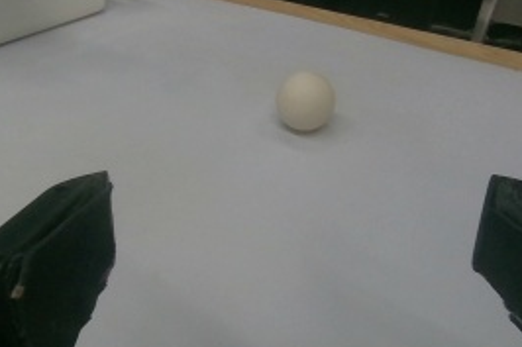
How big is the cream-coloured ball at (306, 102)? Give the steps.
Real size ≈ 3.8 cm
Opposite edges: (306, 71), (306, 130)
Size in pixels = 130 - 71 = 59 px
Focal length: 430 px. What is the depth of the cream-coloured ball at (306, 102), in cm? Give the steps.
Depth = focal length × real size / size in pixels = 430 × 3.8 / 59 = 27.7 cm
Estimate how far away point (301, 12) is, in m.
0.547
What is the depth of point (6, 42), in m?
0.420
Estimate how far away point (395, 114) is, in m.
0.313
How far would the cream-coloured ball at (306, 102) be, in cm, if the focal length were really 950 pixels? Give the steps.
Depth = focal length × real size / size in pixels = 950 × 3.8 / 59 = 61.2 cm
